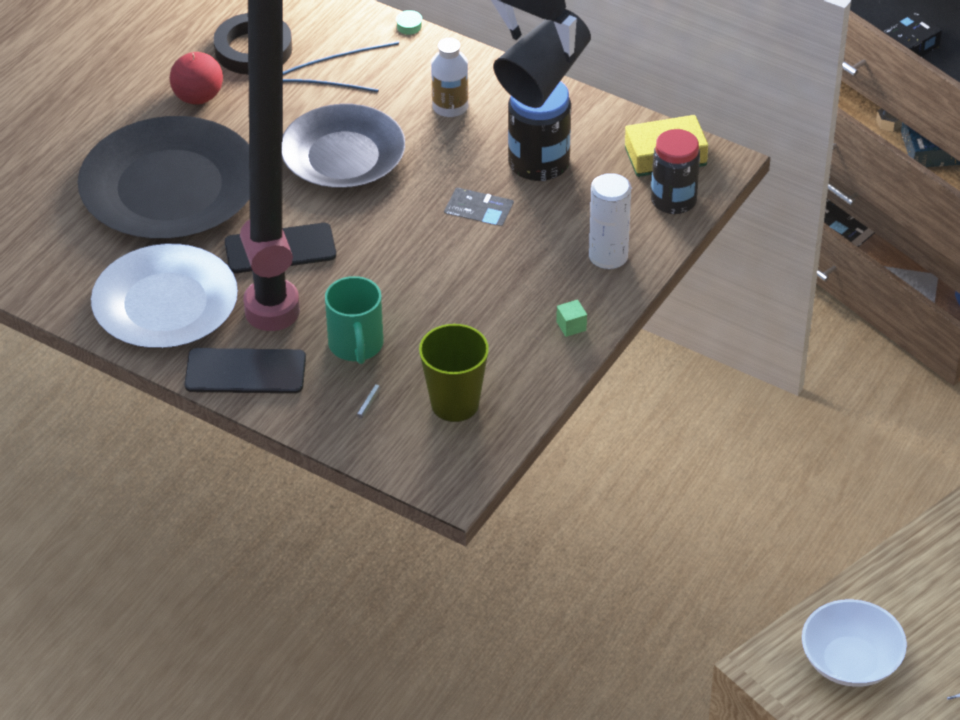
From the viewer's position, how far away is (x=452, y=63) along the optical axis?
3656 mm

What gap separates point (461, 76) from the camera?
12.037 ft

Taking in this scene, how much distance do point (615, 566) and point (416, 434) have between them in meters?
0.79

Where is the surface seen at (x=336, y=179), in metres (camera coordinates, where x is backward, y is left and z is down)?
(-3.618, 0.201, -0.253)

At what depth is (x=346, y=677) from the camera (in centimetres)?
385.2

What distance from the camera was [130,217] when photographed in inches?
140.32

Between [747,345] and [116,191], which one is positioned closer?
[116,191]

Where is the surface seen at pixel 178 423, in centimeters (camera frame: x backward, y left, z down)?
(-420.6, 49.1, 10.4)

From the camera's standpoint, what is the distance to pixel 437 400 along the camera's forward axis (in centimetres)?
328.3

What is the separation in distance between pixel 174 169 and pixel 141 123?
3.80 inches

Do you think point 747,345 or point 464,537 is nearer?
point 464,537

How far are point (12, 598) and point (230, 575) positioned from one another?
33.5 cm

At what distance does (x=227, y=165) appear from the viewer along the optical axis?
11.928ft

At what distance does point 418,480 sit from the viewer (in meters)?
3.24

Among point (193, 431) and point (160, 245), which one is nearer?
point (160, 245)

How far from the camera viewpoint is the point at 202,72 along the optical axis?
145.26 inches

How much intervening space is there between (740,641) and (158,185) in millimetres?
1112
